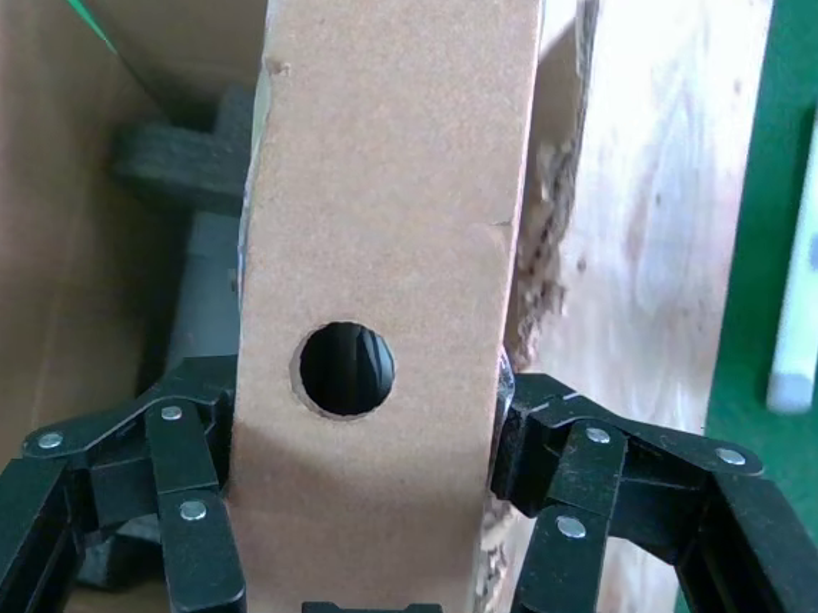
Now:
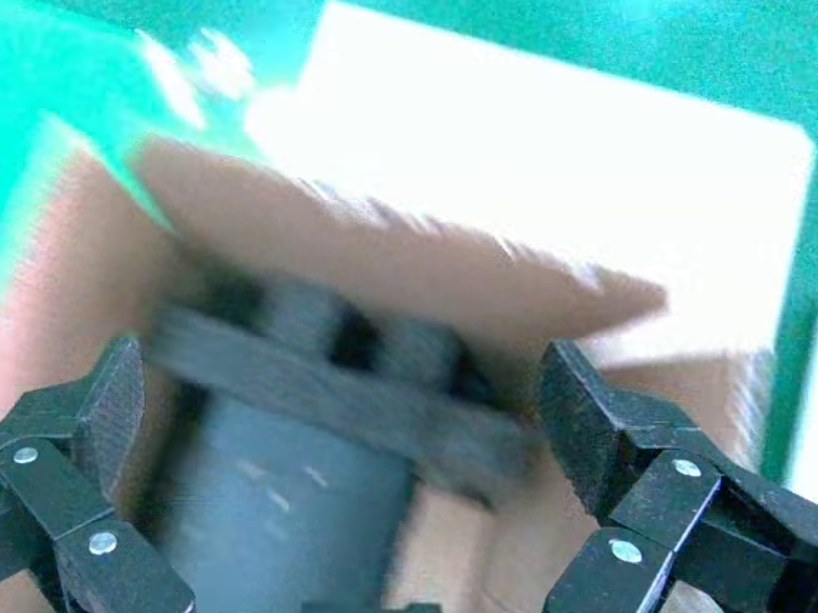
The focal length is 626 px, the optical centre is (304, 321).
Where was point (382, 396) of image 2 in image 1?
hidden
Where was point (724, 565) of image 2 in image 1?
on the gripper
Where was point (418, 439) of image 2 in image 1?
hidden
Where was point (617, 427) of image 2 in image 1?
on the gripper
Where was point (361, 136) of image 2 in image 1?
out of view
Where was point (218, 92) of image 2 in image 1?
out of view
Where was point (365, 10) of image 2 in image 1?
out of view
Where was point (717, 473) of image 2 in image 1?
on the gripper
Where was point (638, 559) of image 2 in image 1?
on the gripper
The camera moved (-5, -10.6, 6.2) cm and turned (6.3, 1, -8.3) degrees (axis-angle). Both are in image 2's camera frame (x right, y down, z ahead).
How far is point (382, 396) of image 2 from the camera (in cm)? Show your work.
Match in image 1: hidden, so can't triangulate
Estimated depth ≈ 37.7 cm
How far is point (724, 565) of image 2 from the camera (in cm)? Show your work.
Match in image 1: it moves with the camera, so can't triangulate
Estimated depth ≈ 9.6 cm
